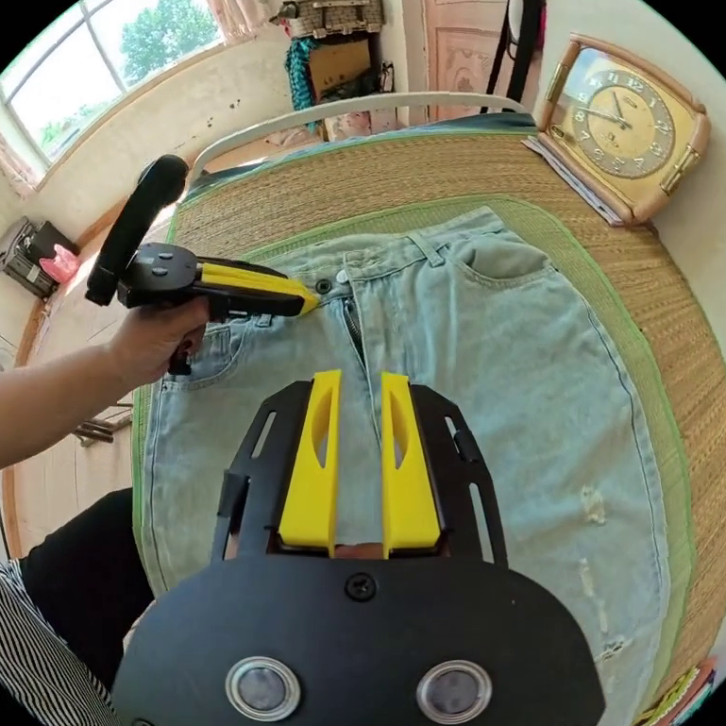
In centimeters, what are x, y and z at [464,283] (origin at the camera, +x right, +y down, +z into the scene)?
(10.5, -8.4, 26.1)

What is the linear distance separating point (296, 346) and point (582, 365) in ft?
0.990

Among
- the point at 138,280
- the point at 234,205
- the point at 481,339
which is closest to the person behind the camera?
the point at 138,280

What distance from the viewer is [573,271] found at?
0.933 ft

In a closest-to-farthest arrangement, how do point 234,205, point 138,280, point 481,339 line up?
point 138,280 < point 481,339 < point 234,205

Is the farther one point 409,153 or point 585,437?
point 409,153

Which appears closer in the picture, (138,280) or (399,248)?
(138,280)

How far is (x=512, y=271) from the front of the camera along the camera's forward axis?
260mm

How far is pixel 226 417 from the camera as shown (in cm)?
24.5

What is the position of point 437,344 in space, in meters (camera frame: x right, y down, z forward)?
(0.071, -0.019, 0.246)

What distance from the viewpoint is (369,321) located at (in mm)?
263

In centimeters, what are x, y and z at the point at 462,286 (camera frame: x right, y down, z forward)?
(10.3, -8.1, 26.0)

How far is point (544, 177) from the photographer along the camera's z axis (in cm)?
38.0

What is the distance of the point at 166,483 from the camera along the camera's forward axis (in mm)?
220

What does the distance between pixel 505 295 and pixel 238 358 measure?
293mm

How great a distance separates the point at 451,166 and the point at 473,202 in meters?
0.119

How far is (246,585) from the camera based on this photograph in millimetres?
39

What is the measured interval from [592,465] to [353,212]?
426mm

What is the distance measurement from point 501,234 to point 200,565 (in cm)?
49.7

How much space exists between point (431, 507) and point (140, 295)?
23.2 cm

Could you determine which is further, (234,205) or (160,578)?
(234,205)

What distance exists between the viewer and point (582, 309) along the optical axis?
9.42 inches

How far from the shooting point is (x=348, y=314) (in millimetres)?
272
